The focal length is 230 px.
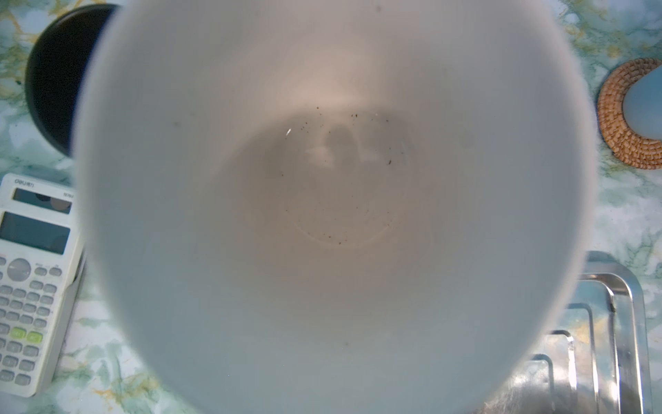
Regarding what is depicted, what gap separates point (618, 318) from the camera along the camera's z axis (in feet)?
0.75

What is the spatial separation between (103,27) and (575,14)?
1.322 feet

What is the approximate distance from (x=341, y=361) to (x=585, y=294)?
11.83 inches

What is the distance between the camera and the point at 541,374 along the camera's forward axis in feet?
0.74

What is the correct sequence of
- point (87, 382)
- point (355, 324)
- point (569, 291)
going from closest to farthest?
point (569, 291)
point (355, 324)
point (87, 382)

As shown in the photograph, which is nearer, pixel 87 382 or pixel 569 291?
pixel 569 291

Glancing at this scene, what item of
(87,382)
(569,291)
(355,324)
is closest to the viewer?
(569,291)

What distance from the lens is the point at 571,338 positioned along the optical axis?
0.751 feet

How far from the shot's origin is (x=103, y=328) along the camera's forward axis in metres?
0.21

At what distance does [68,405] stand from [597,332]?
50.3cm

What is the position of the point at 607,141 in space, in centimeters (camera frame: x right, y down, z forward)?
(26.5, -4.7, 23.3)

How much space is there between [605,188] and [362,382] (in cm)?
32.2

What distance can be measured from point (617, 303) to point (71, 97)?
0.47 metres

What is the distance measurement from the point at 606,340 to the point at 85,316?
501 millimetres

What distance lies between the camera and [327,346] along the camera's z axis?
0.06 meters

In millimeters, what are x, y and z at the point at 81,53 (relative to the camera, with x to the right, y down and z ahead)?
(-152, -74, 133)

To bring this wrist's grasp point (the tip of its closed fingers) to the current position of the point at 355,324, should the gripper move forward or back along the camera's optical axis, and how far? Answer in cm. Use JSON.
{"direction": "back", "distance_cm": 2.6}

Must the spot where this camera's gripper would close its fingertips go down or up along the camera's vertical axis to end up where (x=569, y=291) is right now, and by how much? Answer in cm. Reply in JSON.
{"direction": "up", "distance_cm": 3.2}

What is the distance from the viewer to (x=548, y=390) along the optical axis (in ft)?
0.74

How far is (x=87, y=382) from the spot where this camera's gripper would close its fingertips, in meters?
0.29

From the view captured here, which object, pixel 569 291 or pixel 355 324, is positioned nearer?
pixel 569 291

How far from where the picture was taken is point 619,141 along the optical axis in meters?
0.23

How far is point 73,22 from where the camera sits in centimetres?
12.3

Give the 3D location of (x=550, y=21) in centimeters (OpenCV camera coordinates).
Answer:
(21.1, -16.4, 23.8)

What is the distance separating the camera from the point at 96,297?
0.21m
